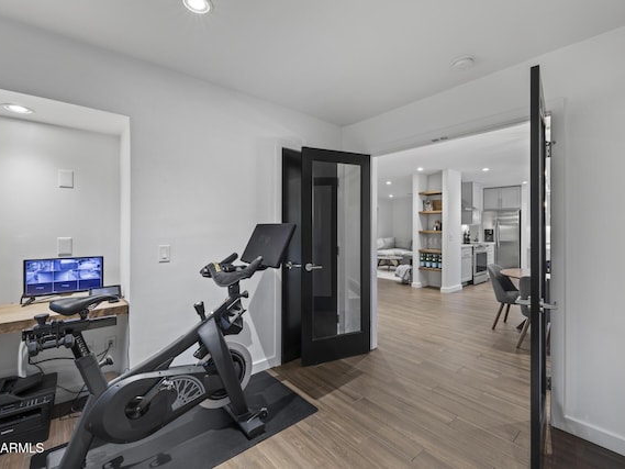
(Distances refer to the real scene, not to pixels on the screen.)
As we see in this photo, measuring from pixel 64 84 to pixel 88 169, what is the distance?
0.72 m

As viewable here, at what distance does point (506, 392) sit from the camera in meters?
2.44

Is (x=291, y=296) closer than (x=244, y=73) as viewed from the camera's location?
No

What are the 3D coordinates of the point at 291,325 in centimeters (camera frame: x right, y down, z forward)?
(-22, 96, 310)

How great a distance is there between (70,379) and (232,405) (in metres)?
1.35

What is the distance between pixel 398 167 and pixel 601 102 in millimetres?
4323

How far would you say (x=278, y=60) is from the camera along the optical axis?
2150 millimetres

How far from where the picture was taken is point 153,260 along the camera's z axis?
225 centimetres

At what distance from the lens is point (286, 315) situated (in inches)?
120

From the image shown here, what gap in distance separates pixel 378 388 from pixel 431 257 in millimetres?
4797

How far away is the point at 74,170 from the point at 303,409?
8.54 feet

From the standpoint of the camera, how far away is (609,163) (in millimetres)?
1781

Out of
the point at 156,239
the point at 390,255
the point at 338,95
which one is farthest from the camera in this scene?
the point at 390,255

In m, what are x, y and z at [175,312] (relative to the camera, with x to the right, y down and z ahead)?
(-1.09, 0.62, 2.34)

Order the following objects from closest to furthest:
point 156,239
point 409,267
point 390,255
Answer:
point 156,239 → point 409,267 → point 390,255

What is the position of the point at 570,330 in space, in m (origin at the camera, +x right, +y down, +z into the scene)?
(1.72, 0.64, 1.93)

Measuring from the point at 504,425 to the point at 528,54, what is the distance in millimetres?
2575

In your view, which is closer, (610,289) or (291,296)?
(610,289)

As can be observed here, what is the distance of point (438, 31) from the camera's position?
5.85 feet

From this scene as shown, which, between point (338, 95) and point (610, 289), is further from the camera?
point (338, 95)

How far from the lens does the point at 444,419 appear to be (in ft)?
6.87

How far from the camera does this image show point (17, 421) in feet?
5.93

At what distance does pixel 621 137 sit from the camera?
1.74 meters
